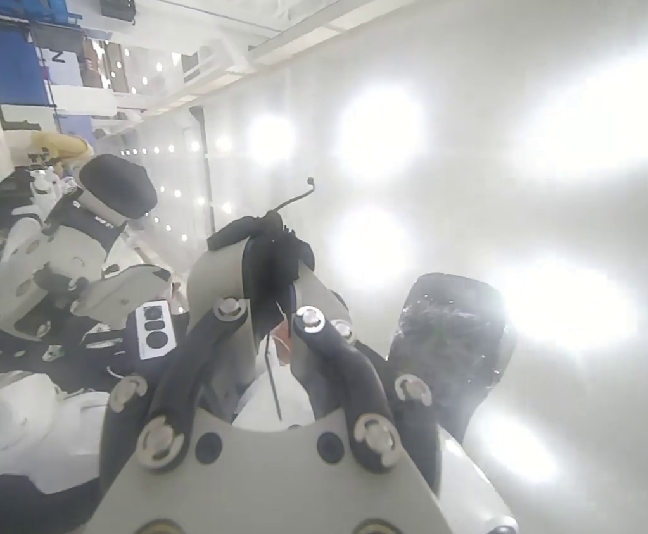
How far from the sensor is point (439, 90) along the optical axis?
375.0 cm

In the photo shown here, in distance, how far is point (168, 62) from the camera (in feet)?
16.469

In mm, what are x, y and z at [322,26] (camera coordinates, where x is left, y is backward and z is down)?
(59, -4056, -3653)

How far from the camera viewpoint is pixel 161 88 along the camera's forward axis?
528.9 cm

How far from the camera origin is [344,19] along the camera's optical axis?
3988 millimetres

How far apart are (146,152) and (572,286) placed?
7944 mm

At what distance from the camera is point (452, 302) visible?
0.539 meters

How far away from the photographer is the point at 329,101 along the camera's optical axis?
174.04 inches

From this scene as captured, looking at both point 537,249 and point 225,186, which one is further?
point 225,186

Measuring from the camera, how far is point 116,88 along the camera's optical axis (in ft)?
15.779

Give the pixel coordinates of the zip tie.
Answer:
(292, 200)

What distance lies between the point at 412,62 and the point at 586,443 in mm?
4917

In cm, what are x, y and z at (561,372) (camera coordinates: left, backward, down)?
(-257.2, -377.4, 113.9)

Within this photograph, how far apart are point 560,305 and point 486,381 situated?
3.931m

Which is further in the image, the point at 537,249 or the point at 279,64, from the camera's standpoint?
the point at 279,64

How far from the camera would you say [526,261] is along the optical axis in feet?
12.228

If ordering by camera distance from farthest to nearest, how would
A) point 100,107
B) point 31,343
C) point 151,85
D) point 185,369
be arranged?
point 151,85 → point 100,107 → point 31,343 → point 185,369

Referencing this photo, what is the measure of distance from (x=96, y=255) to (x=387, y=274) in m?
4.399
